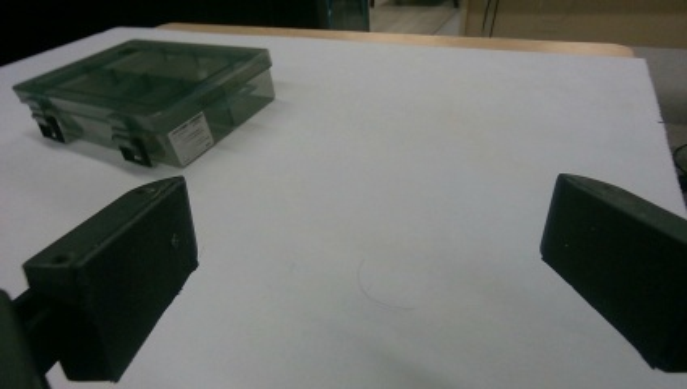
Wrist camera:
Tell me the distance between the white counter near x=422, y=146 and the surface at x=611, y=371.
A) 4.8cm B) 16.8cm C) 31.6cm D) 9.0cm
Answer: B
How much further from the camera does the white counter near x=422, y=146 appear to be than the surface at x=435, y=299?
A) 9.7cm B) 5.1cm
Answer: A
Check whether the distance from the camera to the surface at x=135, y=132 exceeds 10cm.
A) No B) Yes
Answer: B
